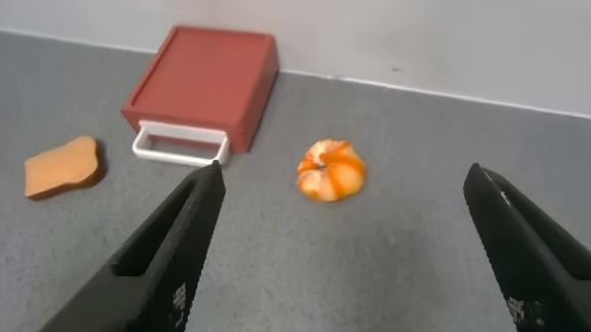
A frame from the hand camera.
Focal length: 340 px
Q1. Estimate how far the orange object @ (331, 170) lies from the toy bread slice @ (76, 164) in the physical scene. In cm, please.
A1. roughly 41.3 cm

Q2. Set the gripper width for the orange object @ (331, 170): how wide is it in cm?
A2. About 10.6 cm across.

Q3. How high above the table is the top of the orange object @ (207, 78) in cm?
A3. It reaches 7.9 cm.

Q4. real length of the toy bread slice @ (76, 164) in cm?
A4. close to 11.7 cm

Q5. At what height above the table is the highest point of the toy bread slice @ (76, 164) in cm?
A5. Its top is 2.4 cm up.

